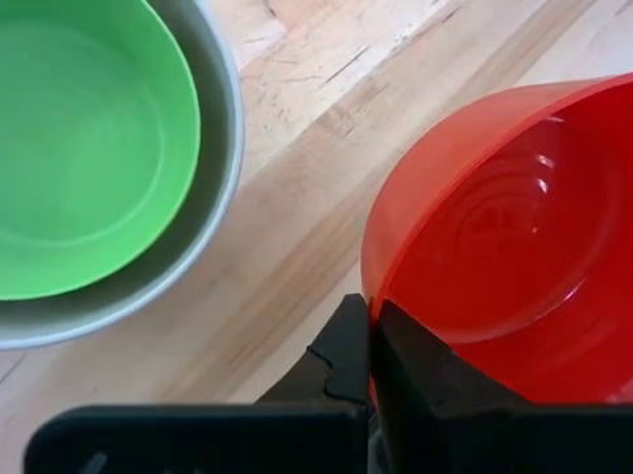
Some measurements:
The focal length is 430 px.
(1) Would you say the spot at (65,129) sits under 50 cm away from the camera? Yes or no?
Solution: yes
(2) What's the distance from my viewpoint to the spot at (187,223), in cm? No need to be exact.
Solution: 17 cm
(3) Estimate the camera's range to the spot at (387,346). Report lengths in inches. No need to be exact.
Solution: 3 in
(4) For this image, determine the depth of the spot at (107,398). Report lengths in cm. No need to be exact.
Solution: 21 cm
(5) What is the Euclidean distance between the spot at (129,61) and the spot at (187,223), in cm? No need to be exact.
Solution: 7 cm
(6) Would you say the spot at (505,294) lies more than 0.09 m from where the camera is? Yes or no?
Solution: yes
